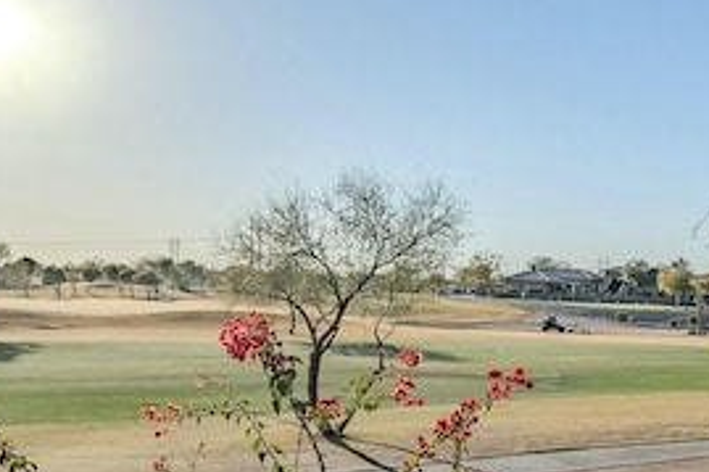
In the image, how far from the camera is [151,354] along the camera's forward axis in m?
49.1

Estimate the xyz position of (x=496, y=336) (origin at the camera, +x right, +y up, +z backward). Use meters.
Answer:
(11.91, -8.40, -70.66)

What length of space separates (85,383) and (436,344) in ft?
102

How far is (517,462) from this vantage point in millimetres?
18367

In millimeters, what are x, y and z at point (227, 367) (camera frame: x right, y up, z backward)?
(-6250, -6748, -44156)

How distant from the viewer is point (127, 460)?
1920 cm

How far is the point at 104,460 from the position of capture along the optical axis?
62.9 ft

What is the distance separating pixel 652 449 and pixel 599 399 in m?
12.5

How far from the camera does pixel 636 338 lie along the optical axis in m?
68.0

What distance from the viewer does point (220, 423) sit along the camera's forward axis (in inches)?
1070

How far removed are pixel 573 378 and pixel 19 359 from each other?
27839 mm

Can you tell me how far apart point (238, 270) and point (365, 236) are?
862 cm

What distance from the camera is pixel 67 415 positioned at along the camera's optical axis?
2716cm

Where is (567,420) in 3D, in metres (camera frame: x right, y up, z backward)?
(6.29, -5.44, -24.70)

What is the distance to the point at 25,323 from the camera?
69413mm

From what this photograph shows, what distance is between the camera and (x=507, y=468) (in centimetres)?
1779
